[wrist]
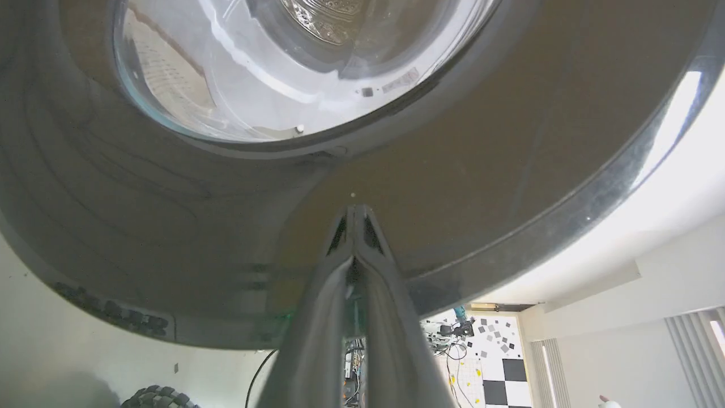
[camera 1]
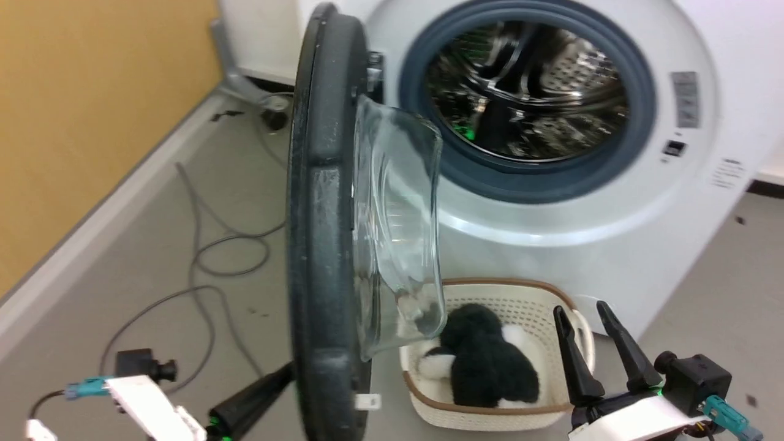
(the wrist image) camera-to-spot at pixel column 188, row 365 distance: 27.4 in
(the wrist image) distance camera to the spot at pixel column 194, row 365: 28.1 in
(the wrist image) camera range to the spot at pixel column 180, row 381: 26.1 in
